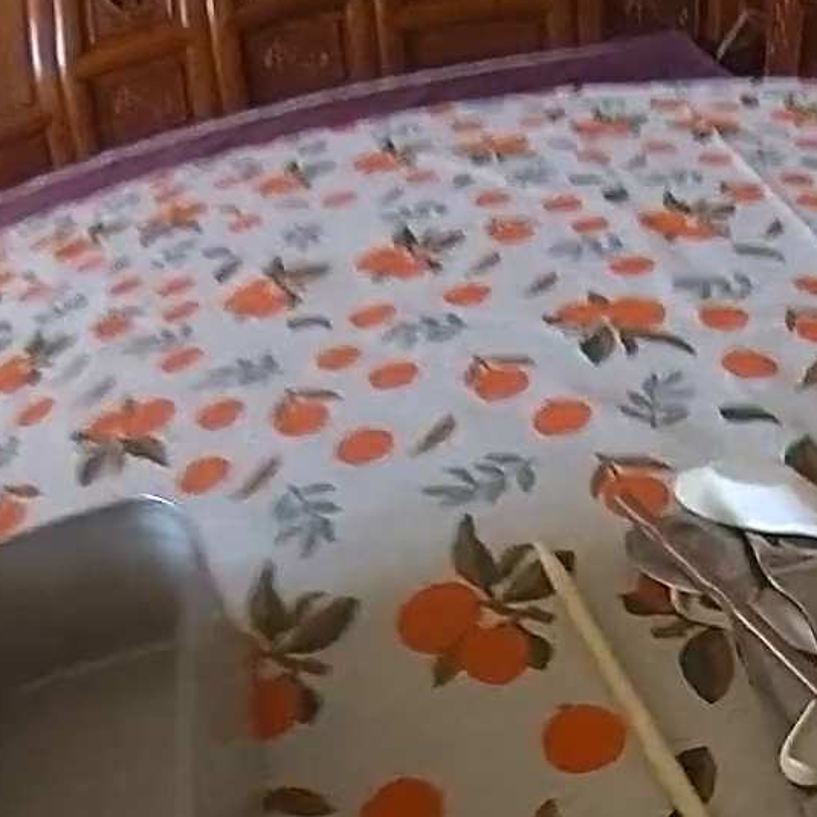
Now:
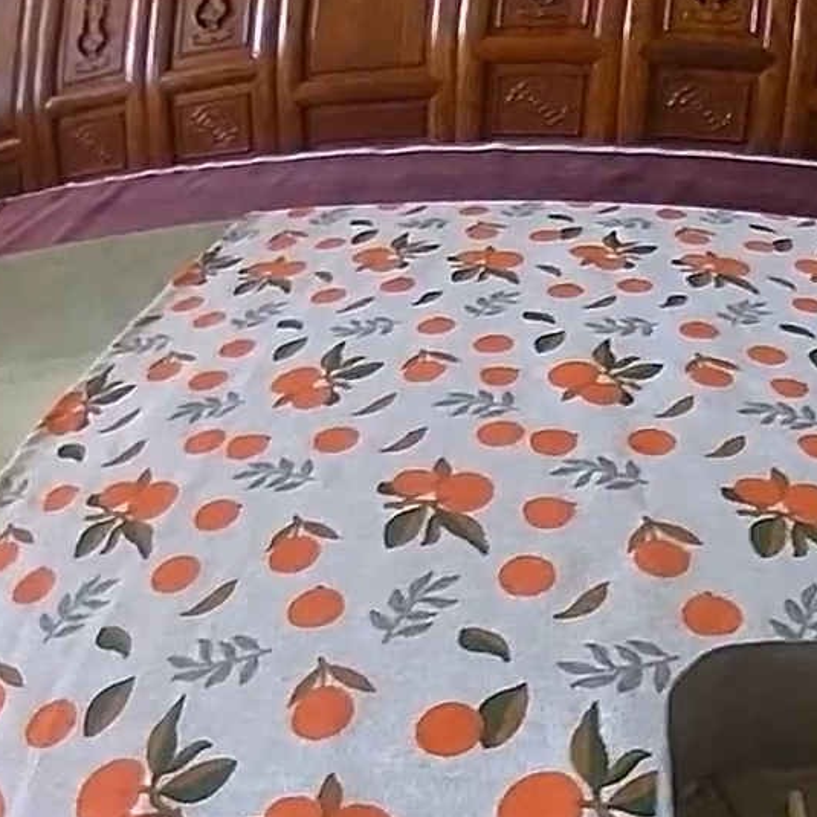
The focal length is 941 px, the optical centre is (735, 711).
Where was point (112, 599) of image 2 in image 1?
out of view
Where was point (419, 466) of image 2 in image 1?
out of view
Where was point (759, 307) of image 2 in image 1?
[194, 243]
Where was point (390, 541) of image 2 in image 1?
out of view
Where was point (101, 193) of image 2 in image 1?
out of view
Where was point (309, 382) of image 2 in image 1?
out of view
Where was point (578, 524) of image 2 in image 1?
out of view
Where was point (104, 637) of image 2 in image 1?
out of view
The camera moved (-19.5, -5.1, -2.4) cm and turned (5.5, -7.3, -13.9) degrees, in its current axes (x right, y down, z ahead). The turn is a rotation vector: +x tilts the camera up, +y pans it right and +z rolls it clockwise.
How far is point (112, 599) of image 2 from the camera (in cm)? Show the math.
Match in image 1: out of view, so can't triangulate
Estimated depth ≈ 29.6 cm
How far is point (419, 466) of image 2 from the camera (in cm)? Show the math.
Match in image 1: out of view, so can't triangulate
Estimated depth ≈ 36.3 cm
